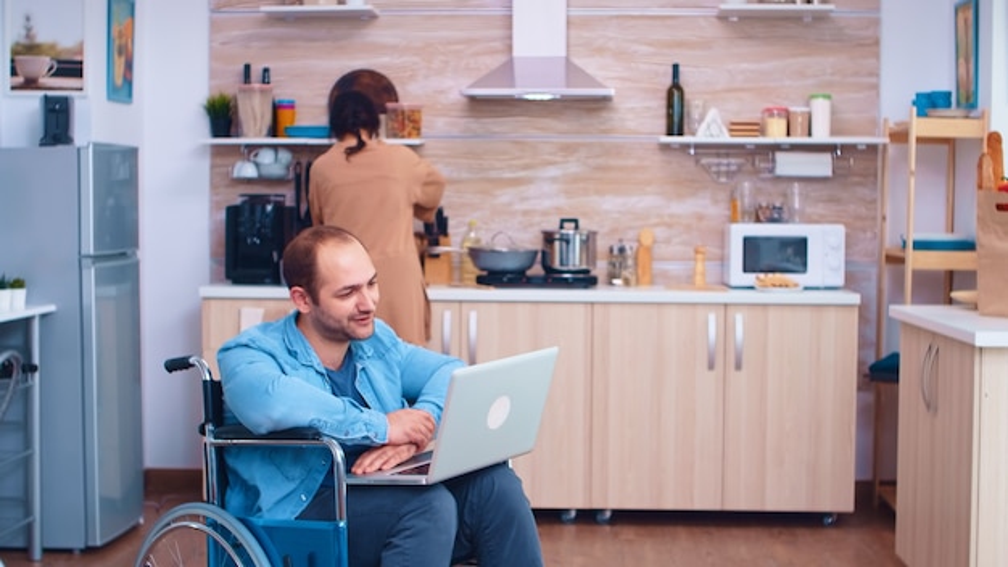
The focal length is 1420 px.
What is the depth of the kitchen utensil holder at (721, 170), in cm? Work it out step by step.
Edge pixels: (697, 161), (746, 162)
Actual size ≈ 19.2 cm
Apparent size = √((746 - 697)² + (162 - 161)²) = 49 px
Depth = focal length · actual size / apparent size = 1420 · 19.2 / 49 = 556.4 cm
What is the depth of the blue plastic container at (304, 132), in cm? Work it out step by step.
Edge pixels: (284, 131), (330, 132)
Actual size ≈ 17.7 cm
Apparent size = √((330 - 284)² + (132 - 131)²) = 46 px
Depth = focal length · actual size / apparent size = 1420 · 17.7 / 46 = 546.4 cm
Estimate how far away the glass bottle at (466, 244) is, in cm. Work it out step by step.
Edge pixels: (472, 219), (468, 285)
Actual size ≈ 25.3 cm
Apparent size = √((472 - 468)² + (285 - 219)²) = 66 px
Depth = focal length · actual size / apparent size = 1420 · 25.3 / 66 = 544.3 cm
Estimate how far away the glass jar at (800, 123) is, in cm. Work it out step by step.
Edge pixels: (799, 106), (799, 137)
Actual size ≈ 11.7 cm
Apparent size = 137 - 106 = 31 px
Depth = focal length · actual size / apparent size = 1420 · 11.7 / 31 = 535.9 cm
